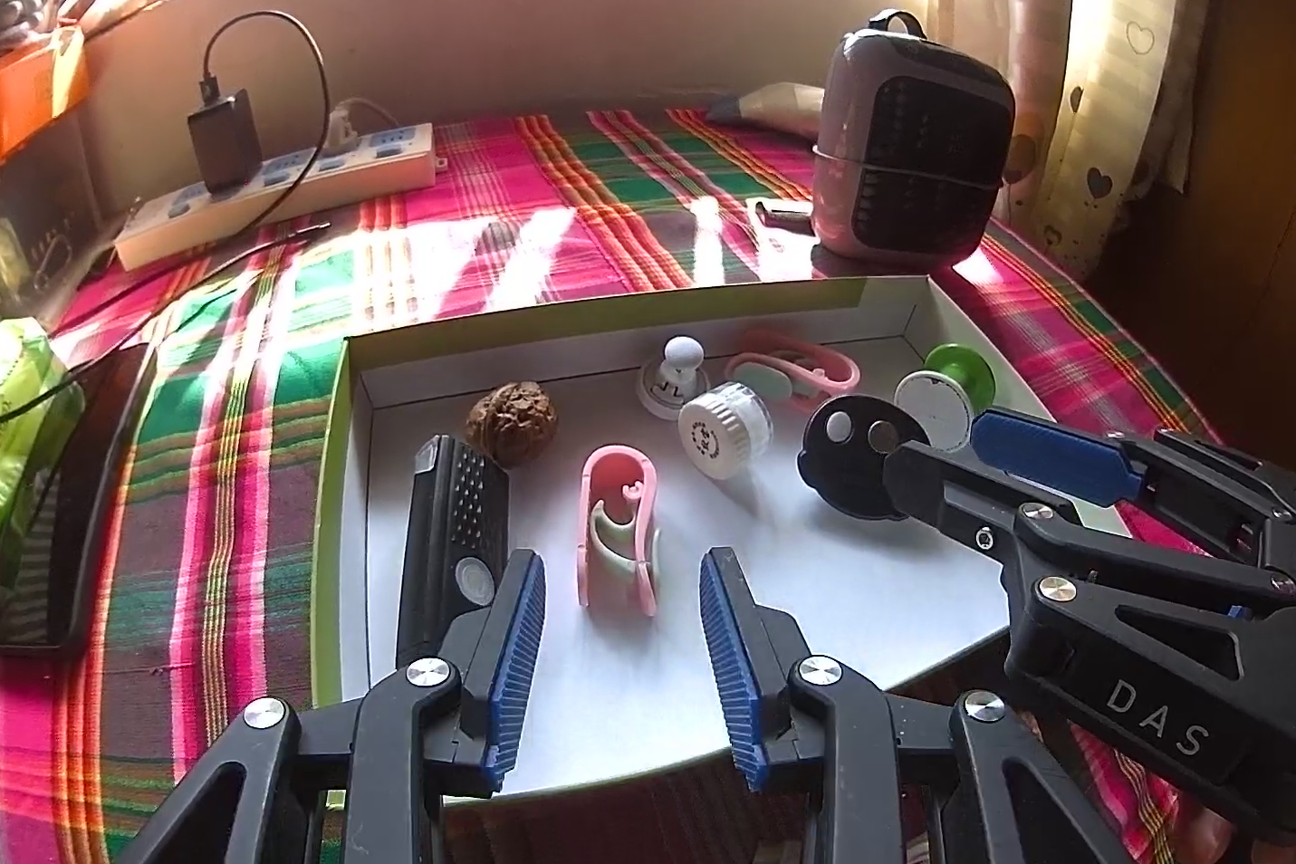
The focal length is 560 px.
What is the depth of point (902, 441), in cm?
17.1
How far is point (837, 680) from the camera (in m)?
0.074
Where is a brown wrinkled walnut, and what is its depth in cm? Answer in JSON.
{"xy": [513, 422], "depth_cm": 16.7}
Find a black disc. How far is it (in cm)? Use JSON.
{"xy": [840, 463], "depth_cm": 17.3}
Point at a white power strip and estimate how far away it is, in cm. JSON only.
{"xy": [392, 160], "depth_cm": 31.5}
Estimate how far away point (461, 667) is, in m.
0.080
